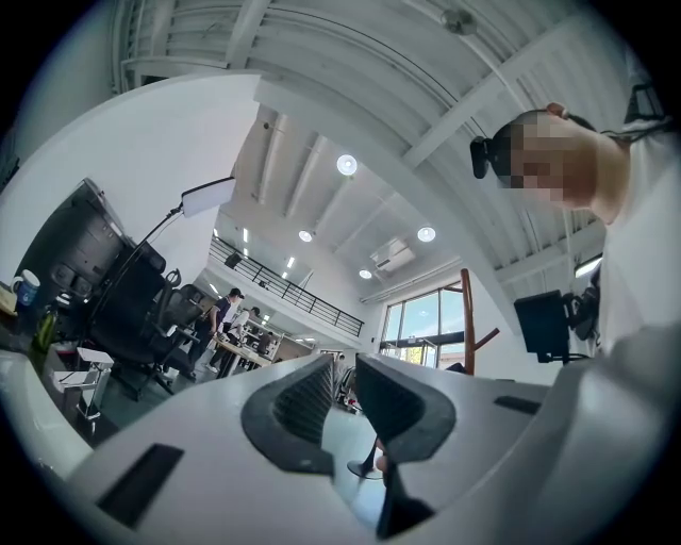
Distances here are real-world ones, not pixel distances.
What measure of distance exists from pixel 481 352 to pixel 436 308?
2.15 m

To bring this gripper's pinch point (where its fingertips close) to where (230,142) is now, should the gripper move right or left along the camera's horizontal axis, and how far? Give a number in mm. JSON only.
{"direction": "left", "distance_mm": 1751}

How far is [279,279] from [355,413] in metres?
5.68

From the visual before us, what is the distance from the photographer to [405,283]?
18.489ft

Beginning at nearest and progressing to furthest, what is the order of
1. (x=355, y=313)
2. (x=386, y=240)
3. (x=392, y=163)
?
(x=392, y=163)
(x=386, y=240)
(x=355, y=313)

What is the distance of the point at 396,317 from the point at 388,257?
2504 millimetres

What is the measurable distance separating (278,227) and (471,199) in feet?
21.59

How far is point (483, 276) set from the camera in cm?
168.3

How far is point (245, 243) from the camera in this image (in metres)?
6.15

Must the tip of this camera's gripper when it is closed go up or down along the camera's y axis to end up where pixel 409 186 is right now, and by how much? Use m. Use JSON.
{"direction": "up", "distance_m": 0.815}

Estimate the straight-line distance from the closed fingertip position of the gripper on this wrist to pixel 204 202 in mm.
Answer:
1429

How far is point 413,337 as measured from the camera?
188.02 inches

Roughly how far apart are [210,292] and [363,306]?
23.008ft

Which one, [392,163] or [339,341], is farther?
[339,341]

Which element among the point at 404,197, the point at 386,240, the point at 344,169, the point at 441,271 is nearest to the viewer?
the point at 404,197

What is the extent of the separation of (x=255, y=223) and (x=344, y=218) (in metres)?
3.69

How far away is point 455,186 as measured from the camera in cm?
129.0

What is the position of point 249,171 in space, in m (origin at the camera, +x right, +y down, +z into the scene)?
(-3.641, -3.945, 5.068)

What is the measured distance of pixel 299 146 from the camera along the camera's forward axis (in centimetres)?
413.6

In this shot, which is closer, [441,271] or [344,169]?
[344,169]

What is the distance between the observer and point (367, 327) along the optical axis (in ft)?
21.69

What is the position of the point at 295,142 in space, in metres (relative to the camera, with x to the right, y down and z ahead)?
(-1.503, -4.090, 4.041)

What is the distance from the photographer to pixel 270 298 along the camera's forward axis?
5511mm

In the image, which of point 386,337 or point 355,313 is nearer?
point 386,337

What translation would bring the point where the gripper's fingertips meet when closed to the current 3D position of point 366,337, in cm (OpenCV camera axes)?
(93.0, 259.6, 620.0)

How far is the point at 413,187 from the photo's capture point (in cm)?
124.1

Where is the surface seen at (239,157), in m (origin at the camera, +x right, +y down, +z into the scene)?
(-3.882, -4.377, 4.594)
